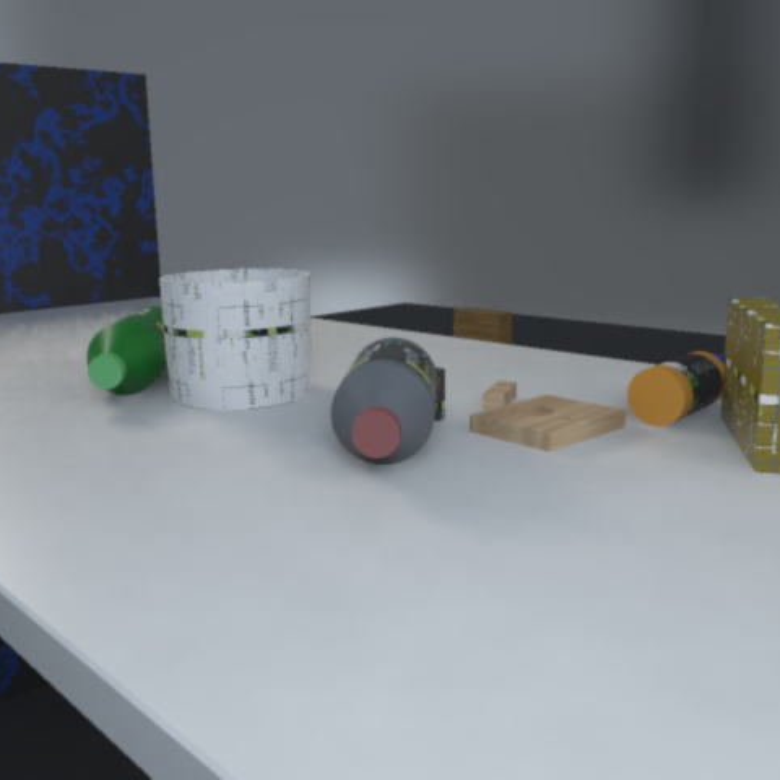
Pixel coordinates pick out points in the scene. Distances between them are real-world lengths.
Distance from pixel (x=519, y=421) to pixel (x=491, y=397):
9 centimetres
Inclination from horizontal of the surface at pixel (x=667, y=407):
90°
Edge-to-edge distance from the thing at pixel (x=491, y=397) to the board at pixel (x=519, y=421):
2 centimetres
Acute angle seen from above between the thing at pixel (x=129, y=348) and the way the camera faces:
2°
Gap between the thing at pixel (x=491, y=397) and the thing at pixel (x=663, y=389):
10 centimetres
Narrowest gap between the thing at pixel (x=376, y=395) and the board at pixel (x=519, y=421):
3 centimetres
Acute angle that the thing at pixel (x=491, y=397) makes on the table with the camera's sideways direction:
69°
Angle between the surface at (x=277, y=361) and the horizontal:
88°
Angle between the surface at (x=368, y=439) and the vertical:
0°
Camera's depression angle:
13°
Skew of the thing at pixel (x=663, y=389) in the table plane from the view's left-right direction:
49°
